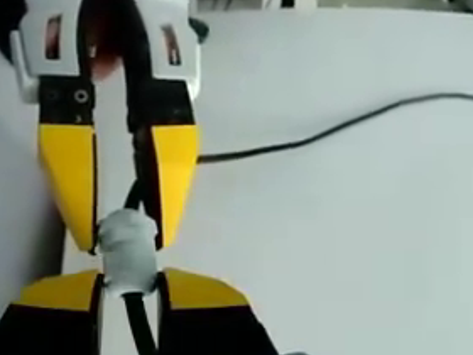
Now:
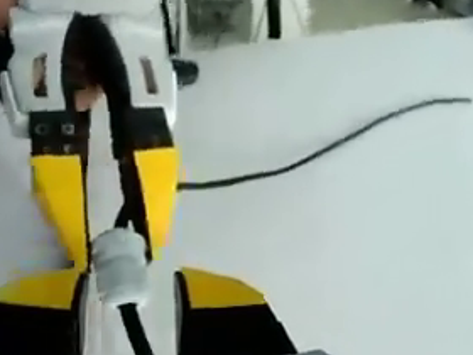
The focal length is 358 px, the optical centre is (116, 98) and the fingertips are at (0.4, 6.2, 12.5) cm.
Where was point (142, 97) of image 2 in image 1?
[163, 68]
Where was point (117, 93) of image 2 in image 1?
[136, 62]
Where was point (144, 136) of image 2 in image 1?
[163, 110]
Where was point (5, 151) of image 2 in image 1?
out of view
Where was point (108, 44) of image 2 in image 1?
[129, 9]
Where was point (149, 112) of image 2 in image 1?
[170, 84]
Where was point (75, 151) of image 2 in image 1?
[87, 121]
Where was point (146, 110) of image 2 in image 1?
[166, 82]
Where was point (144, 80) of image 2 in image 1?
[166, 49]
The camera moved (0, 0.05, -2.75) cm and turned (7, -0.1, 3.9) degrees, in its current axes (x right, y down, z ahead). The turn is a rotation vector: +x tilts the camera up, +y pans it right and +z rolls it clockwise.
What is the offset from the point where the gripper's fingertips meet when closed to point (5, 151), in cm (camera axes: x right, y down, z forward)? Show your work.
In image 1: out of view, so can't triangulate
Estimated depth ≈ 35.1 cm
Right of the camera ≈ -11.3 cm
Down from the camera ≈ 5.4 cm
Offset = (right, down, depth) − fingertips = (-11.3, 5.4, 35.1) − (0.4, 6.2, 12.5) = (-11.7, -0.8, 22.6) cm
Would the fingertips close on that exact spot? no
